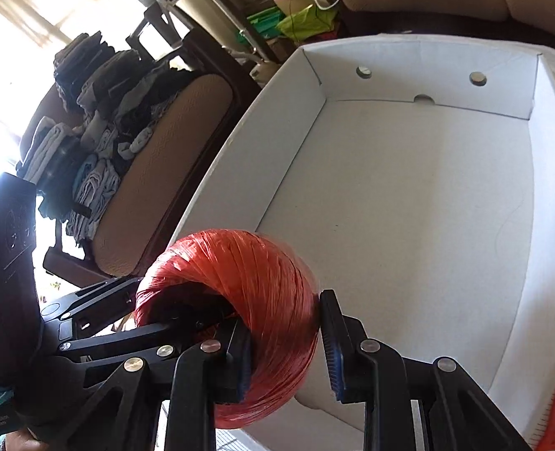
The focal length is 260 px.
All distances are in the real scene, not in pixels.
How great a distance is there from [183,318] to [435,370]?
0.108m

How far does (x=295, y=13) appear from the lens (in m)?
0.936

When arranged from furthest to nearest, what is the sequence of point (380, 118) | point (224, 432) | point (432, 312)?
point (380, 118)
point (224, 432)
point (432, 312)

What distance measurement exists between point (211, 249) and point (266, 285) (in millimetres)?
27

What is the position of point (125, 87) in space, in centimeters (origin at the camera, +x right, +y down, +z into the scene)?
(-52.0, -46.9, 67.6)

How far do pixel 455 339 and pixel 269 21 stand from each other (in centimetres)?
157.3

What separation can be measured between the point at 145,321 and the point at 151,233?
693mm

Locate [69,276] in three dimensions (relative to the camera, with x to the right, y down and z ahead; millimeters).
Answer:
(-603, 142, 555)

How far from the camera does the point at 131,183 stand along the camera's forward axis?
26.71 inches

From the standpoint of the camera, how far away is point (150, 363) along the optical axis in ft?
0.250

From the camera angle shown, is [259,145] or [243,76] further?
[243,76]

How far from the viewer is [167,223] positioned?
750 mm

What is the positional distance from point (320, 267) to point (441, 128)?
214mm

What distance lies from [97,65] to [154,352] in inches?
41.65

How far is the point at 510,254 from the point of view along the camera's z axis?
0.158 metres

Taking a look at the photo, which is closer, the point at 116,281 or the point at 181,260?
the point at 181,260

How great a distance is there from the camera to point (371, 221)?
0.816 feet

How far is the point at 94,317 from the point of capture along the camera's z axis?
0.124 m

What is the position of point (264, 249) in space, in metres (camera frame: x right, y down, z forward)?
(-0.005, 0.010, 0.107)

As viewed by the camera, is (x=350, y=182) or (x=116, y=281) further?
(x=350, y=182)

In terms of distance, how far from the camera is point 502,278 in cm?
15.6

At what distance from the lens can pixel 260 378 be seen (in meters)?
0.095

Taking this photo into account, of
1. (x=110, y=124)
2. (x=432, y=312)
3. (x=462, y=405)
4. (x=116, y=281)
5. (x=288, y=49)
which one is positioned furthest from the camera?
(x=288, y=49)
